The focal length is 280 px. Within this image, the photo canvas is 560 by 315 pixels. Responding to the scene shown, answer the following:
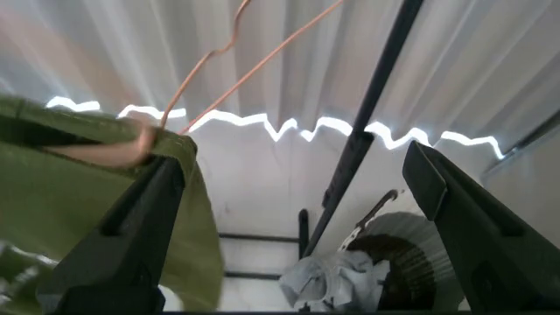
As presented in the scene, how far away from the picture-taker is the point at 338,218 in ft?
3.80

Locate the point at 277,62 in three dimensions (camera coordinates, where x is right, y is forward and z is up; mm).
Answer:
(4, 1102, 371)

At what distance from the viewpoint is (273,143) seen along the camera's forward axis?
4.474ft

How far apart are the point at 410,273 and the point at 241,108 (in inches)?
38.69

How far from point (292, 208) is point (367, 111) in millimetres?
794

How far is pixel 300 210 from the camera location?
45.90 inches

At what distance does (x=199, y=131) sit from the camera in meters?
1.38

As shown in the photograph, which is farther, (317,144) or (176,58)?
(317,144)

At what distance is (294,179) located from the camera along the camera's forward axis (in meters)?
1.25

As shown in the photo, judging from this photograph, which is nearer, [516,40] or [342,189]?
[342,189]

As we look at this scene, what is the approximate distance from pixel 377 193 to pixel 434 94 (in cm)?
48.5

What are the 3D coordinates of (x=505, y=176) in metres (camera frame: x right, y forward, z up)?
(0.999, 1.214, -0.082)

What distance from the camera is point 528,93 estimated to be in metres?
1.16

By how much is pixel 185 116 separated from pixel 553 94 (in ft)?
5.32

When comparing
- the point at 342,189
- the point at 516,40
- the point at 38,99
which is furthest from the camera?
the point at 38,99

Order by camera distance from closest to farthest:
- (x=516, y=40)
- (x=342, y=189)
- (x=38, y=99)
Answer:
(x=342, y=189) < (x=516, y=40) < (x=38, y=99)

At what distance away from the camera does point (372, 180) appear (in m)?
1.27

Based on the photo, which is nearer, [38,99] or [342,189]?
[342,189]

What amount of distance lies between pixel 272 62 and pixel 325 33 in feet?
0.77

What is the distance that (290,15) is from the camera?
37.28 inches

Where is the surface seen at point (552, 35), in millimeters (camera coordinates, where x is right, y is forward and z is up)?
(955, 961, 423)

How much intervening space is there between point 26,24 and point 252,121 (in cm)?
96.3

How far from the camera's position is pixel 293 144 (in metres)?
1.36
